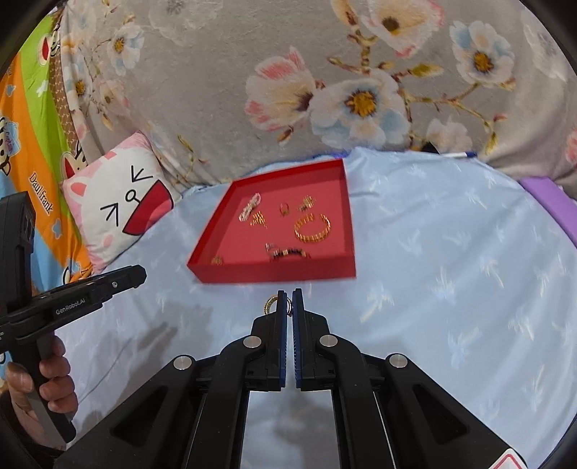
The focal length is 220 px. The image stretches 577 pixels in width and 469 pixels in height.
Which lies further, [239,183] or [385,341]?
[239,183]

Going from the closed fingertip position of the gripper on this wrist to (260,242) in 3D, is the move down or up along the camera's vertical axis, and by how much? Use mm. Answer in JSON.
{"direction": "up", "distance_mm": 37}

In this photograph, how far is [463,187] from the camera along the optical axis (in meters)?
0.31

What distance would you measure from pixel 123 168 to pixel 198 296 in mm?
499

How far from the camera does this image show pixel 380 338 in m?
0.20

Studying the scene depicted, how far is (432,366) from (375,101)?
472 mm

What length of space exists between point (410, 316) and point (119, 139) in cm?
93.9

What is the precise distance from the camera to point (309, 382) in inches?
2.53

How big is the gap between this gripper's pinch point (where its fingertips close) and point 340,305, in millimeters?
139

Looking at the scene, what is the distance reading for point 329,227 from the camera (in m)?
0.34

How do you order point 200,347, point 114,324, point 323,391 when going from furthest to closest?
point 114,324, point 200,347, point 323,391

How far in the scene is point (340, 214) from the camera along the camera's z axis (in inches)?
14.28

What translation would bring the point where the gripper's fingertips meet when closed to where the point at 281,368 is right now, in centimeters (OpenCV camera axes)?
(-0.4, 0.8, -6.0)

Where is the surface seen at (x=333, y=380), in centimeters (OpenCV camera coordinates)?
(1.5, 4.7, 6.5)

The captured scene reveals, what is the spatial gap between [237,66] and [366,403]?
21.29 inches

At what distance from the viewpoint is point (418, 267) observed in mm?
253

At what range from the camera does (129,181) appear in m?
0.51

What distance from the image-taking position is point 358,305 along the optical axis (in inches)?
9.58

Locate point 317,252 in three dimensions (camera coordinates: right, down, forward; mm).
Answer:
(39, 14, 321)

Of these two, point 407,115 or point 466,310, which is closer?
point 466,310

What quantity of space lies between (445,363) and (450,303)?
0.07 meters

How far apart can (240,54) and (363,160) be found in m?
0.35

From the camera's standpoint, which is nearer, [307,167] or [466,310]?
[466,310]

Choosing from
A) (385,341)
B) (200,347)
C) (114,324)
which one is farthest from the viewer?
(114,324)

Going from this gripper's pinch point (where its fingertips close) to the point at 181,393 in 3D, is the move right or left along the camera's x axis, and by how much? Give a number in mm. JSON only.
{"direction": "left", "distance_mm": 34}

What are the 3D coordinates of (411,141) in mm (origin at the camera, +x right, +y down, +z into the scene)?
(287, -239, 433)

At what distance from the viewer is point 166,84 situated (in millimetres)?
394
